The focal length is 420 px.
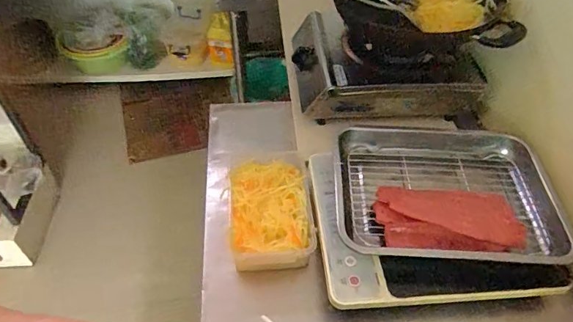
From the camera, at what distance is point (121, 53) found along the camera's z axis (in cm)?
221.1

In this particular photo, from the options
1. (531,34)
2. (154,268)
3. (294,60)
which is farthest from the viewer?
(154,268)

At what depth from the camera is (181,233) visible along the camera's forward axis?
6.117ft

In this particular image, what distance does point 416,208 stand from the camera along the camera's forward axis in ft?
2.206

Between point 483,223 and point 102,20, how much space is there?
203.5 cm

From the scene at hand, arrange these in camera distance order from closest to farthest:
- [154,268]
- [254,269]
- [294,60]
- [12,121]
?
[254,269] < [294,60] < [12,121] < [154,268]

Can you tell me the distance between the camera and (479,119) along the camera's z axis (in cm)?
92.0

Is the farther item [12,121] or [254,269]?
[12,121]

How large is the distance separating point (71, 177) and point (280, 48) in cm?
108.3

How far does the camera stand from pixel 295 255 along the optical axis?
25.73 inches

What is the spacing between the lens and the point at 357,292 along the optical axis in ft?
2.015

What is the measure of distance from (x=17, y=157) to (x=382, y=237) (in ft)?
4.816

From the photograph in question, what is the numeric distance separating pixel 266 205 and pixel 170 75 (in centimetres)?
179.9

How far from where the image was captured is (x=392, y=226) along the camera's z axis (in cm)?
64.8

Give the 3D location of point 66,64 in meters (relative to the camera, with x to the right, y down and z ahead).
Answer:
(-1.145, -0.503, 2.190)

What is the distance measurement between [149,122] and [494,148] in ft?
6.215

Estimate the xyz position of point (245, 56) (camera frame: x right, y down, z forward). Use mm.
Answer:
(-203, -524, 2109)

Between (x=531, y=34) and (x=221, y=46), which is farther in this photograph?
(x=221, y=46)

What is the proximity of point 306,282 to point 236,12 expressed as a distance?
3.685 feet

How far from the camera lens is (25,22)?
81.47 inches

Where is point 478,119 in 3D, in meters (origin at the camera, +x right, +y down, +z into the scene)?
(0.416, -0.091, 0.921)

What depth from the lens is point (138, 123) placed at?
7.496 ft

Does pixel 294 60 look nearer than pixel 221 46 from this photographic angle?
Yes
